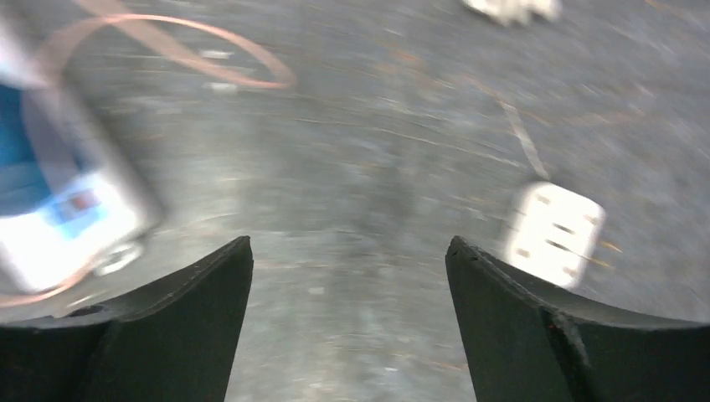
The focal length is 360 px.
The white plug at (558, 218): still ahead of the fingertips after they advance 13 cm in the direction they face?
nope
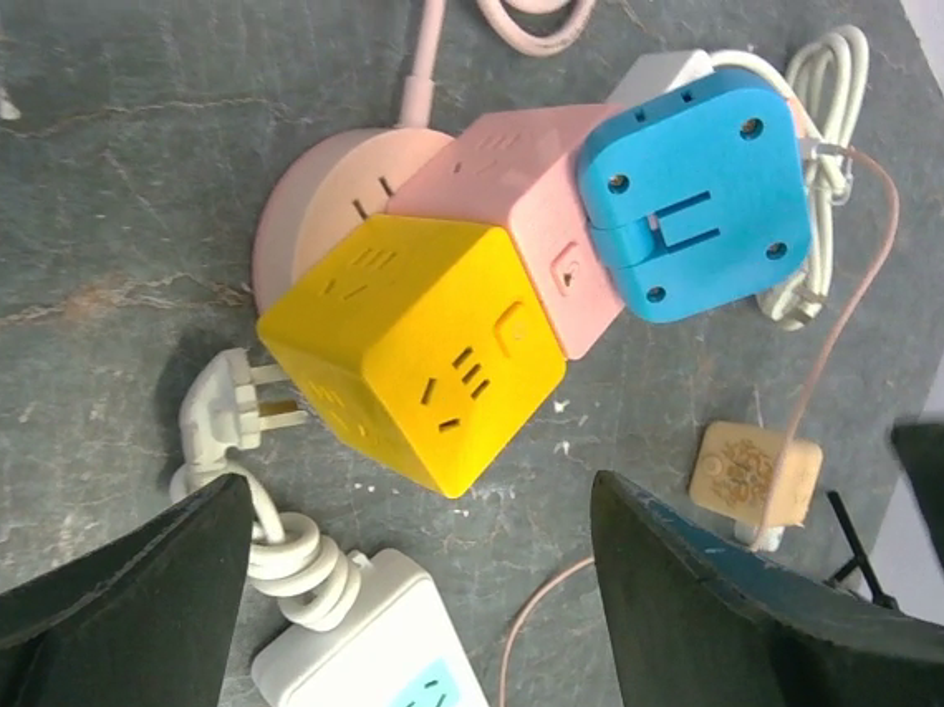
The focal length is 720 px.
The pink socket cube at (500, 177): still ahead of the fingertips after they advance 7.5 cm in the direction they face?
yep
